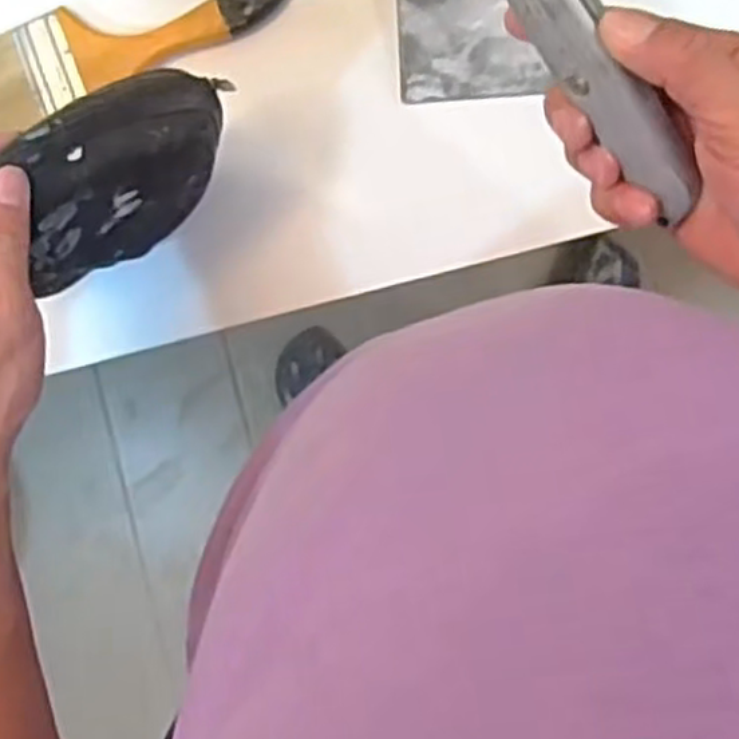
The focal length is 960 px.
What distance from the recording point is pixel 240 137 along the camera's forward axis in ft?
1.908

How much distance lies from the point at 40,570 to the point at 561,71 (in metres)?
1.210

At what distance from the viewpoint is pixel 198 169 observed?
0.504 m

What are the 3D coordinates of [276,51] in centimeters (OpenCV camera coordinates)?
(-5.7, -19.6, 57.2)

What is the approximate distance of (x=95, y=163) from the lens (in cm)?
43.3

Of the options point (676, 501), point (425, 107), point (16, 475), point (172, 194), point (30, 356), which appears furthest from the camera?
point (16, 475)

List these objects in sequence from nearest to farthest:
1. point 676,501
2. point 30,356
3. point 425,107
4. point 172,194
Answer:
point 676,501 < point 30,356 < point 172,194 < point 425,107

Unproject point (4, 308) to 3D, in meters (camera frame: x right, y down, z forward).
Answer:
(-0.159, -0.026, 0.407)

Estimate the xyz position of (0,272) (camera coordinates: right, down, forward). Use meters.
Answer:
(-0.160, -0.042, 0.405)

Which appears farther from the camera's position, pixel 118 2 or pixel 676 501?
pixel 118 2

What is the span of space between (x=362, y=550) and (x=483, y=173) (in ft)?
1.160

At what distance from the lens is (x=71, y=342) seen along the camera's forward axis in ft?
1.952

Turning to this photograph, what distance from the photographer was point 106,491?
1.387 m

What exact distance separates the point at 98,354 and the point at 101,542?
0.867m

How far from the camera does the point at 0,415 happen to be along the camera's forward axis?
0.415 metres

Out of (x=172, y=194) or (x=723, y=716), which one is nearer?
(x=723, y=716)

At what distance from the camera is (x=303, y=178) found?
0.587 m

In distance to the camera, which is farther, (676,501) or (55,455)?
(55,455)

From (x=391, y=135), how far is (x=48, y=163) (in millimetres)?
229

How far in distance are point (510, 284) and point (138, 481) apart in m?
0.596

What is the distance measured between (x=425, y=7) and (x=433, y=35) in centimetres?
1.7

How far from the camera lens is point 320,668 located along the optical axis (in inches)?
9.57

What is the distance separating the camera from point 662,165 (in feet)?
1.242
